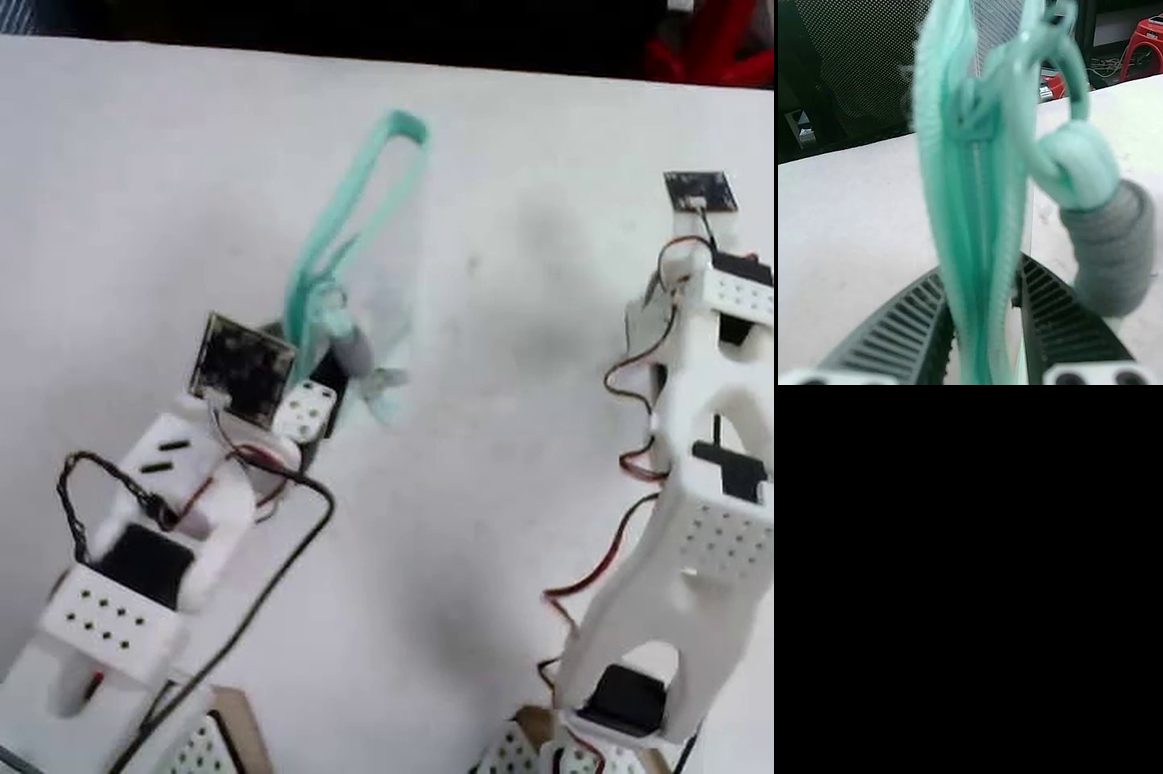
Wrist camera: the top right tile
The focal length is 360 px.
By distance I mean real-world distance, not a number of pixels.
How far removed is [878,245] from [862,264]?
0.79 inches

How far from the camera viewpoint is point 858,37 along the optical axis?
581mm

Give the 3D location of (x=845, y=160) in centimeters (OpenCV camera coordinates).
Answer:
(-14.3, -3.7, 42.5)

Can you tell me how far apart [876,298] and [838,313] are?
0.096ft

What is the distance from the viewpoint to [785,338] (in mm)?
270

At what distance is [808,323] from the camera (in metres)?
0.275

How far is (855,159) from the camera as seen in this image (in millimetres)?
422

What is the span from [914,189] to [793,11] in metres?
0.381

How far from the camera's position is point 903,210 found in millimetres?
346

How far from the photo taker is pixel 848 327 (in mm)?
266

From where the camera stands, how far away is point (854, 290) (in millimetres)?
289

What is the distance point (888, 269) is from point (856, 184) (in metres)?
0.126

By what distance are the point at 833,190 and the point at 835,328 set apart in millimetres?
162

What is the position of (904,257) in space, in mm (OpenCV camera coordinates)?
(-55, 54, 304)

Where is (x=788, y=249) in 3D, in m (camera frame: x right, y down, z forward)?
(-0.163, 0.051, 0.336)

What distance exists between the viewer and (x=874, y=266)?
0.991ft

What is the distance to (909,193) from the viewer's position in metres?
0.361

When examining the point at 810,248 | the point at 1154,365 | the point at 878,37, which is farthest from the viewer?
the point at 878,37

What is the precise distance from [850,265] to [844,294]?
28 millimetres

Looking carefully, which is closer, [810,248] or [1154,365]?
[1154,365]

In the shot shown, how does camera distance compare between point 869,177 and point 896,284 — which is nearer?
point 896,284

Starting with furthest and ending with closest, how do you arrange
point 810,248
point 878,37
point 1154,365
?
point 878,37
point 810,248
point 1154,365

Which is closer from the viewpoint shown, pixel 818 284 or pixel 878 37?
pixel 818 284
